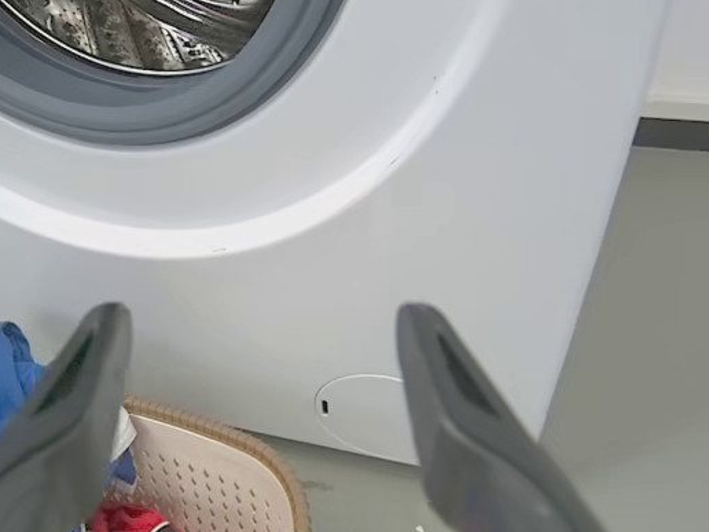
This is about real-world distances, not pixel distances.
Input: Between pixel (612, 39) and pixel (330, 451), how far is it?
Output: Roughly 43.1 cm.
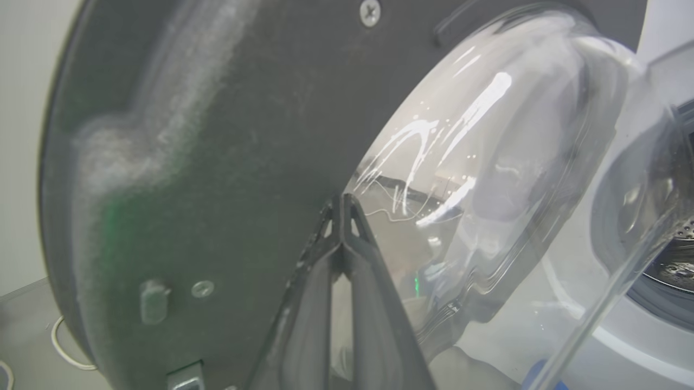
Input: Between pixel (553, 338) and pixel (602, 366), how far is it?
Output: Roughly 7.6 cm.
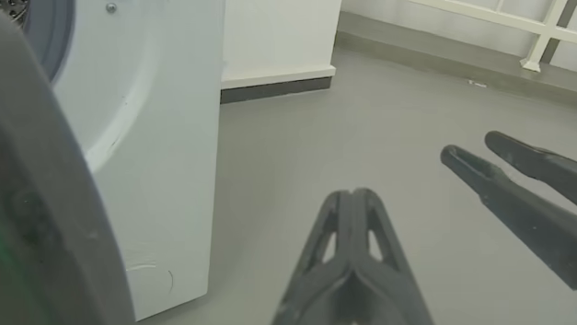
Input: Between pixel (459, 92) and pixel (144, 26), how far is it?
Output: Roughly 135.6 cm.
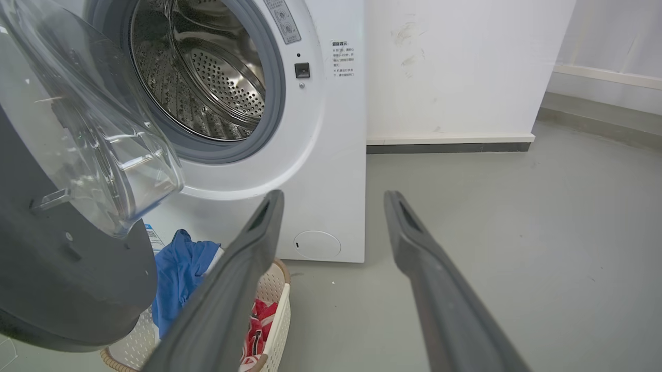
Input: Between pixel (322, 119) and pixel (503, 165), how far is it?
Output: Roughly 88.8 cm.
